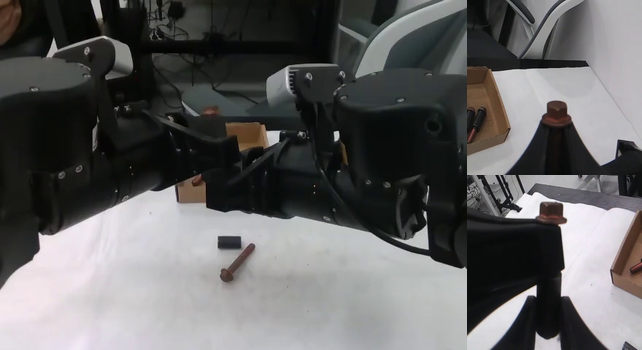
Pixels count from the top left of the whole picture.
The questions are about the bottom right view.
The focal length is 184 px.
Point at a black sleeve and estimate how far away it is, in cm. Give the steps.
Position in the image: (549, 309)
Edge pixels: (547, 338), (550, 279)
Size in pixels = √((550 - 547)² + (338 - 279)²) = 59 px
Physical size ≈ 3.8 cm
Distance from the camera = focal length · physical size / size in pixels = 184 · 3.8 / 59 = 11.9 cm
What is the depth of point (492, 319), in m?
0.418
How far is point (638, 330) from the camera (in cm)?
29.9
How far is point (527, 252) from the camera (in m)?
0.086
